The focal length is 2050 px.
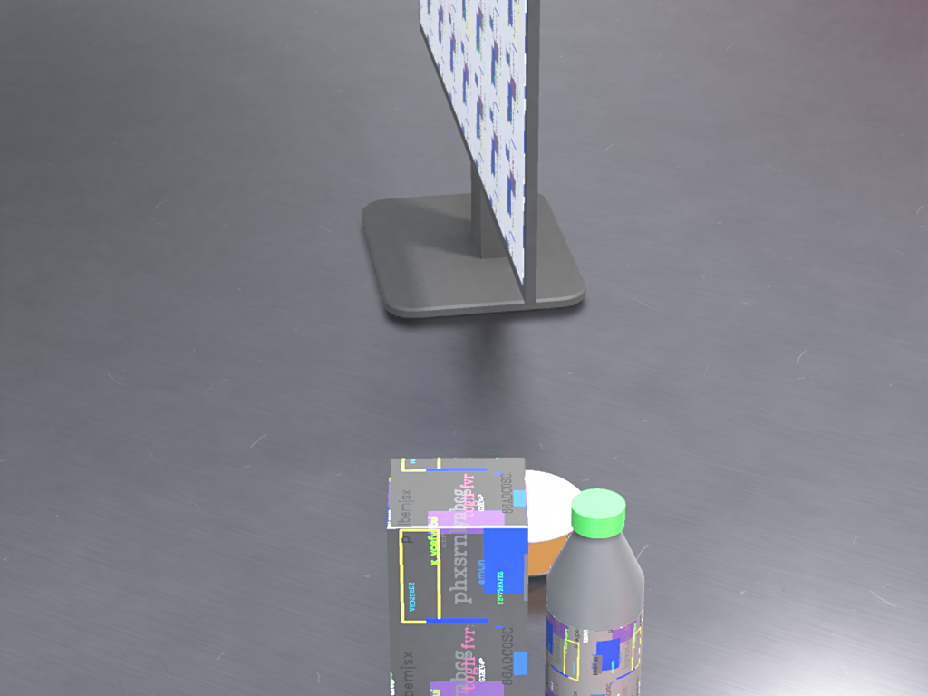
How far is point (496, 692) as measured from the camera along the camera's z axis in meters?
1.105

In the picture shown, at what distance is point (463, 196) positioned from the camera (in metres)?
1.866

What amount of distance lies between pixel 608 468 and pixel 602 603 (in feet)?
1.138

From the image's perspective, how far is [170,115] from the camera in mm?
2064

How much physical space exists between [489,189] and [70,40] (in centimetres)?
82.3

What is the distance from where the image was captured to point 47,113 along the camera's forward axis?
207.0 centimetres

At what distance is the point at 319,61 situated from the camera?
86.43 inches

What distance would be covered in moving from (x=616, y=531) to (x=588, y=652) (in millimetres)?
74

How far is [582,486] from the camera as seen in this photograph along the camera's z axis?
1456 mm

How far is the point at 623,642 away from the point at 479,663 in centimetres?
9.9

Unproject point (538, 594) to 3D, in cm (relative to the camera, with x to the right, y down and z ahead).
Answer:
(4.9, 16.1, 134.2)

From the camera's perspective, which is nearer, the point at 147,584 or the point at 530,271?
the point at 147,584

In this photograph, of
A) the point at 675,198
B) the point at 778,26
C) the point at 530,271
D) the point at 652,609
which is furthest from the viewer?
the point at 778,26

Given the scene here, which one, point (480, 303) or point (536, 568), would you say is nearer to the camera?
point (536, 568)

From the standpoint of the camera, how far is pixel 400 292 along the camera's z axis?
1.699 metres

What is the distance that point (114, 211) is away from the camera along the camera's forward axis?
73.39 inches

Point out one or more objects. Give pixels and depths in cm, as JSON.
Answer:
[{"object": "bottle", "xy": [594, 604], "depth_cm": 113.6}]

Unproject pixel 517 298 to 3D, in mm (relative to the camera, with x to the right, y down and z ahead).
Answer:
(44, -41, 1688)
